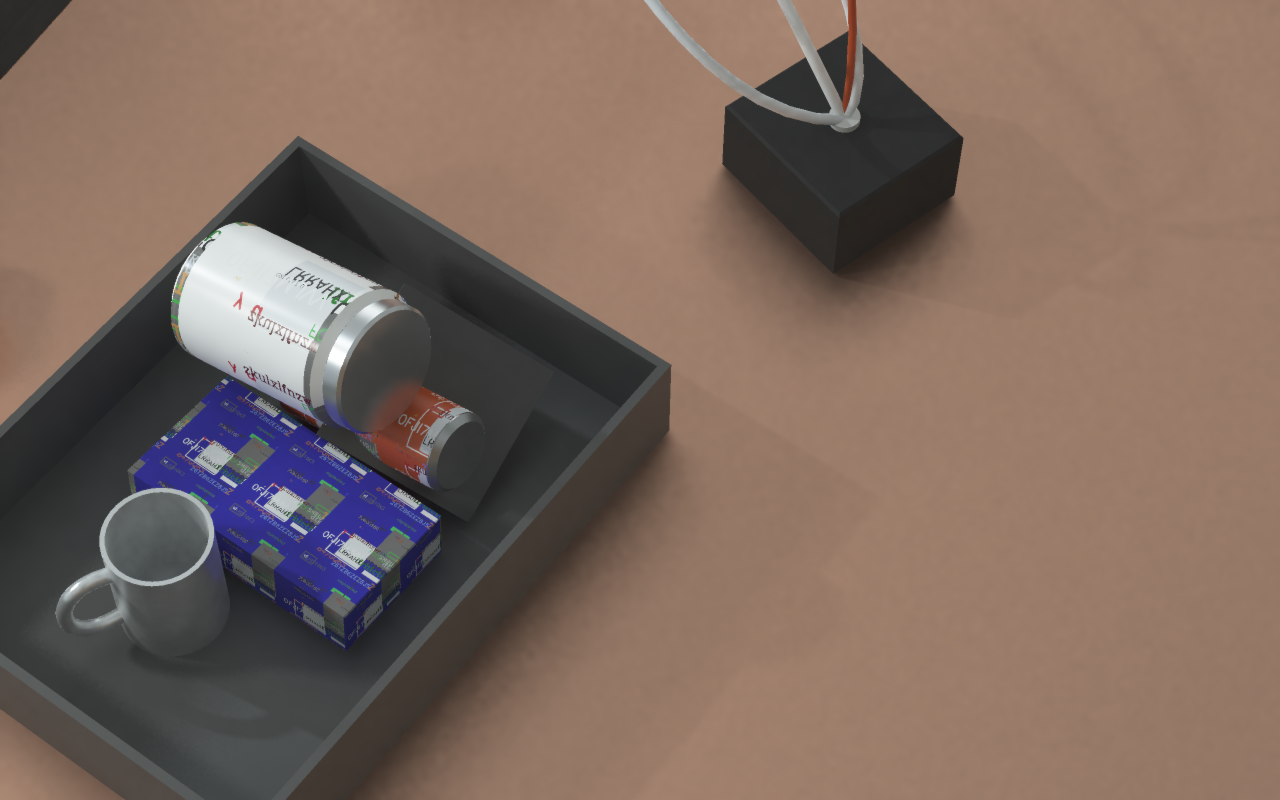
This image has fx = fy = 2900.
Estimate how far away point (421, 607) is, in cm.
177.6
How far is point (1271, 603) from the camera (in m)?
1.786
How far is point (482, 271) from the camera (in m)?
1.845
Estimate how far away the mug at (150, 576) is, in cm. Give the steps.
Physical size ≈ 9.9 cm
Edge pixels: (135, 643), (171, 489)
Size in pixels = sqrt((171 - 135)^2 + (643 - 489)^2) = 158 px
Distance = focal length * physical size / size in pixels = 2900 * 9.9 / 158 = 181.7 cm
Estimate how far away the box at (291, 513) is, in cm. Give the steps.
Physical size ≈ 17.8 cm
Edge pixels: (169, 430), (403, 590)
Size in pixels = sqrt((403 - 169)^2 + (590 - 430)^2) = 283 px
Distance = focal length * physical size / size in pixels = 2900 * 17.8 / 283 = 182.4 cm
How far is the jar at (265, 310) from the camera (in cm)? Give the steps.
Physical size ≈ 16.1 cm
Edge pixels: (181, 268), (419, 387)
Size in pixels = sqrt((419 - 181)^2 + (387 - 268)^2) = 266 px
Distance = focal length * physical size / size in pixels = 2900 * 16.1 / 266 = 175.5 cm
